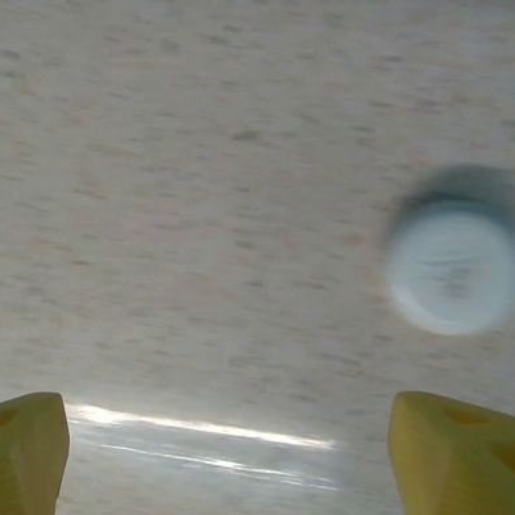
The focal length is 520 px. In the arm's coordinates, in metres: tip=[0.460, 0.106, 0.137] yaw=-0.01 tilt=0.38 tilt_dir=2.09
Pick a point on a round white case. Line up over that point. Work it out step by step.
Round white case: at (455, 265)
Spot straight below the gripper: (284, 270)
Offset right in the image ≈ 0.060 m
Offset up in the image ≈ 0.008 m
Image right, in the arm's axes = (cos(yaw), sin(yaw)) = (cos(-0.01), sin(-0.01)) = (1.000, -0.010)
Image up, in the arm's axes = (-sin(yaw), cos(yaw)) = (0.010, 1.000)
Move = offset right × image right + offset up × image up = 0.060 × (1.000, -0.010) + 0.008 × (0.010, 1.000) = (0.060, 0.007) m
Target = tip + move = (0.460, 0.106) + (0.060, 0.007) = (0.520, 0.113) m
Distance to move = √(0.060² + 0.007²) = 0.060 m
Lined up already (within 0.02 m)? 0.060 ≥ 0.02, so no
